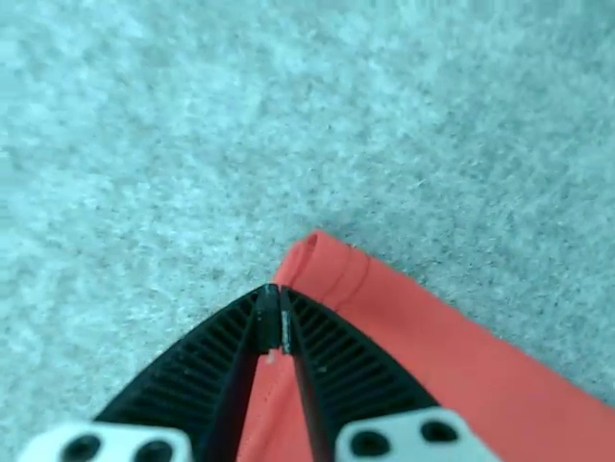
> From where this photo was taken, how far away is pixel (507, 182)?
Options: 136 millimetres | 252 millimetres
136 millimetres
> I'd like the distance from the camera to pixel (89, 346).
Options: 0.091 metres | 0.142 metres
0.142 metres
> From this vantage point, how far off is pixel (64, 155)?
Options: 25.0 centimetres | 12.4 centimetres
12.4 centimetres
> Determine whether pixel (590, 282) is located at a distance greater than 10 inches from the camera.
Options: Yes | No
No
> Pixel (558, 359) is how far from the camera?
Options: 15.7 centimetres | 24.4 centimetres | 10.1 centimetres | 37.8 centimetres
15.7 centimetres
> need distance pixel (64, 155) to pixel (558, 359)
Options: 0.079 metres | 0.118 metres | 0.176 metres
0.176 metres
